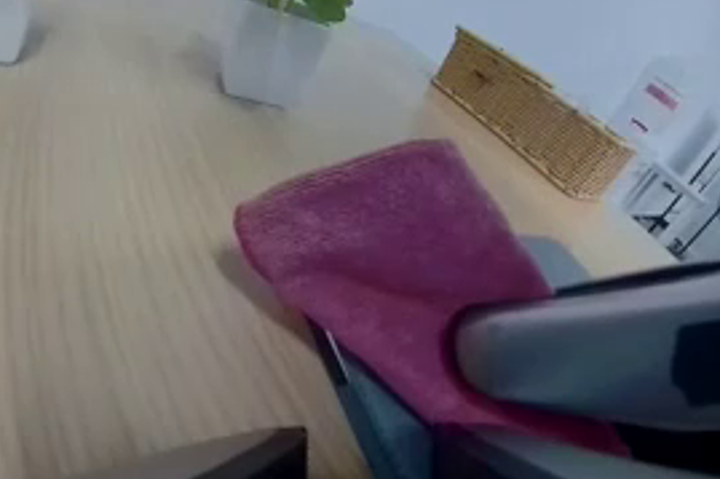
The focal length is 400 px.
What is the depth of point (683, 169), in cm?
304.7
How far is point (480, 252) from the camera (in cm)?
11.5
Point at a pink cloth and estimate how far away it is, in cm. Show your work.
Pixel: (386, 244)
Endpoints: (372, 368), (530, 263)
Size in the image = sqrt((530 - 372)^2 + (368 - 263)^2) = 190 px
Real size ≈ 5.8 cm
Distance from the camera = focal length * real size / size in the image = 400 * 5.8 / 190 = 12.2 cm
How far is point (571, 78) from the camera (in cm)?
148.5
